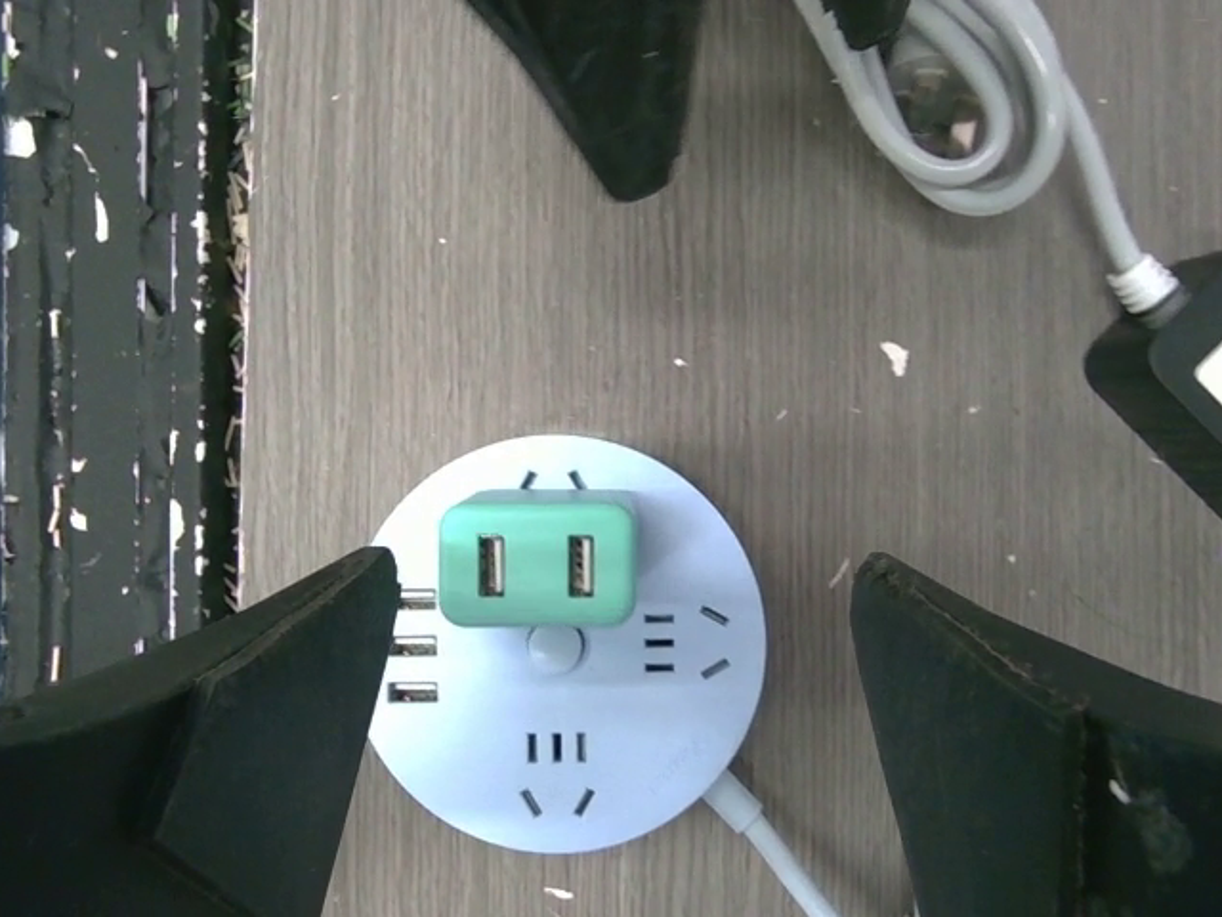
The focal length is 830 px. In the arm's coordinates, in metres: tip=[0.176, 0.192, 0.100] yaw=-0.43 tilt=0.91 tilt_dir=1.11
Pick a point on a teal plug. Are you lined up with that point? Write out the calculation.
Teal plug: at (539, 545)
Going straight down, the gripper lands at: (614, 561)
Offset right in the image ≈ -0.016 m
Offset up in the image ≈ 0.003 m
Image right, in the arm's axes = (cos(yaw), sin(yaw)) = (cos(-0.43), sin(-0.43)) = (0.909, -0.417)
Image up, in the arm's axes = (-sin(yaw), cos(yaw)) = (0.417, 0.909)
Move = offset right * image right + offset up * image up = -0.016 * (0.909, -0.417) + 0.003 * (0.417, 0.909) = (-0.013, 0.009) m
Goal = tip + move = (0.176, 0.192) + (-0.013, 0.009) = (0.163, 0.201) m
Distance to move = sqrt((-0.013)^2 + 0.009^2) = 0.016 m
Lined up (within 0.02 m)? 0.016 < 0.02, so yes
